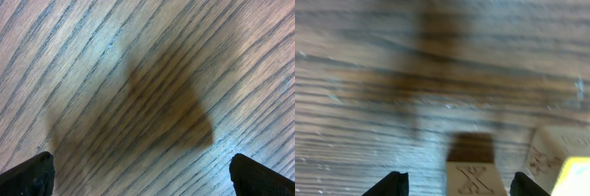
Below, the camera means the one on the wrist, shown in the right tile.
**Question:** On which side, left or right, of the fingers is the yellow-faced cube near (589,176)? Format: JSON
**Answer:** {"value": "right"}

